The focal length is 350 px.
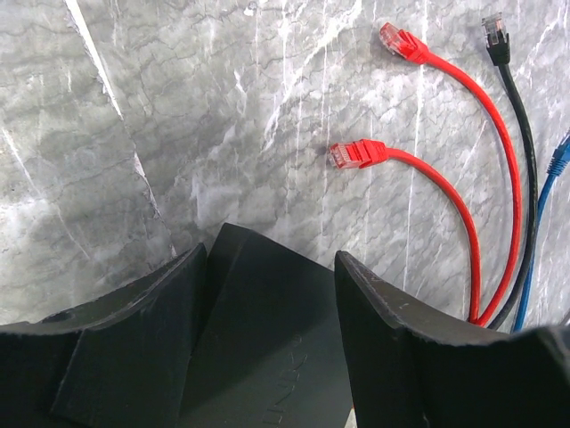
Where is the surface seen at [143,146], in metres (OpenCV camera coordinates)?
(-0.055, -0.027, 0.137)

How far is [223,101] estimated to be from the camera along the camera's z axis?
153 millimetres

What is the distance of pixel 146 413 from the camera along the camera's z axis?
8.8 centimetres

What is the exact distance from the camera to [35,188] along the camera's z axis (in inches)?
4.69

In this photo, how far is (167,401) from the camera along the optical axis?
10.3cm

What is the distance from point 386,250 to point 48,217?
180 millimetres

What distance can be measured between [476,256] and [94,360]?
28.5 cm

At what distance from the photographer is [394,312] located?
8.2cm

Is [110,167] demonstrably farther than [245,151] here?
No

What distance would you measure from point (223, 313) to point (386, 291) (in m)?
0.067

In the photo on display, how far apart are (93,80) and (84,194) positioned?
42mm

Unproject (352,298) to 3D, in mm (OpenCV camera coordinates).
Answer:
(22, 26, 111)

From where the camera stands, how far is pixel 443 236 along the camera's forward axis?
25.4cm

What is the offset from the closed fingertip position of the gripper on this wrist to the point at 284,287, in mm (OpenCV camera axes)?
(6, 13, 1)

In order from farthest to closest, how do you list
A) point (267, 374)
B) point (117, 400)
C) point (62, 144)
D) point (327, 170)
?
1. point (327, 170)
2. point (267, 374)
3. point (62, 144)
4. point (117, 400)

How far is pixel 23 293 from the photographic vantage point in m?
0.120

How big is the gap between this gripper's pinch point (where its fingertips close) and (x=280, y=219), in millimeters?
31

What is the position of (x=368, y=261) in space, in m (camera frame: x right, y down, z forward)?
(0.052, 0.028, 0.213)

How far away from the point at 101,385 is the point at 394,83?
21.0cm

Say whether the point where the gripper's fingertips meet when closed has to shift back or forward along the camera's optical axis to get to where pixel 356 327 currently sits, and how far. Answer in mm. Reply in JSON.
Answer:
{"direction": "back", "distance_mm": 45}

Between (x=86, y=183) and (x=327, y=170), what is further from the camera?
(x=327, y=170)

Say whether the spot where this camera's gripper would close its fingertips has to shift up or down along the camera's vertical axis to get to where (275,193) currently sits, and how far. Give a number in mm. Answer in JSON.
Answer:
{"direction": "up", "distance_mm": 29}

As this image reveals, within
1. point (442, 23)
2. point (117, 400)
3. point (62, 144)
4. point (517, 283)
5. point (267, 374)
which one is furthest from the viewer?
point (517, 283)

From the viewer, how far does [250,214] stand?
166 millimetres

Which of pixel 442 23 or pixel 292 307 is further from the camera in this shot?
pixel 442 23

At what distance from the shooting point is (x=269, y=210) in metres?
0.171

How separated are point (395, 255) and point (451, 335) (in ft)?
0.556
